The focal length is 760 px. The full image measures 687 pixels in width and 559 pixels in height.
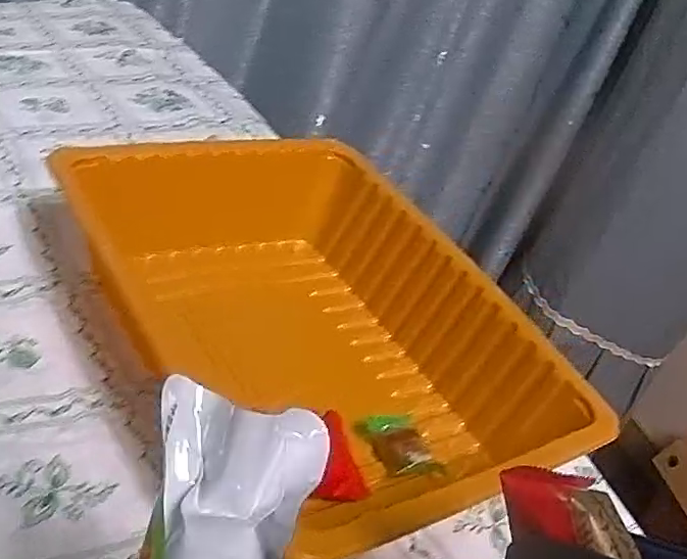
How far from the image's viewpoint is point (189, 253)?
0.468 metres

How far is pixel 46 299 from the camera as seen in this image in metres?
0.391

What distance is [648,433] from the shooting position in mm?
1623

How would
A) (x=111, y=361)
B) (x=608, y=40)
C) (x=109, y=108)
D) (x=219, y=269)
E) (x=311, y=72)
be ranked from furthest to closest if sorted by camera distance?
(x=608, y=40) > (x=311, y=72) > (x=109, y=108) > (x=219, y=269) > (x=111, y=361)

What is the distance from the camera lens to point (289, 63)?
1.073 metres

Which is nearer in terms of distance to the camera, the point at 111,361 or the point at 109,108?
the point at 111,361

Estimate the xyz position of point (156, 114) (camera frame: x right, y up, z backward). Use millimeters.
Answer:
(-147, 137, -601)

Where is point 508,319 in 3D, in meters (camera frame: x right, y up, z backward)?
(0.092, -0.020, -0.418)

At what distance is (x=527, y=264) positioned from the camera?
1491 millimetres

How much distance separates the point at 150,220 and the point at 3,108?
0.199 m

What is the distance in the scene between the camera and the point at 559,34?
1312 mm

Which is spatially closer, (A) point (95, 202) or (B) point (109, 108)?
(A) point (95, 202)

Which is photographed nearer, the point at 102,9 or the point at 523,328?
the point at 523,328

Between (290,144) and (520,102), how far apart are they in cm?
97.7

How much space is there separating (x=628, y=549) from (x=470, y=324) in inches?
9.43

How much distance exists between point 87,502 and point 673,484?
54.18 inches

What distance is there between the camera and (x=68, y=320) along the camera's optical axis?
1.267 ft

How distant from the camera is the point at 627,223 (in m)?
1.281

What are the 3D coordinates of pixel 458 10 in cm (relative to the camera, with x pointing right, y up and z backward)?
(21.2, 46.8, -126.7)

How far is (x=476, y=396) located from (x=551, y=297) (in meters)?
1.041

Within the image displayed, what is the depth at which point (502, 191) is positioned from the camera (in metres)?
1.496

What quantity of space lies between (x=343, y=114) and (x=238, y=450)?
1.115 m

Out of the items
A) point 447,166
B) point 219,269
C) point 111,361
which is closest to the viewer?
point 111,361
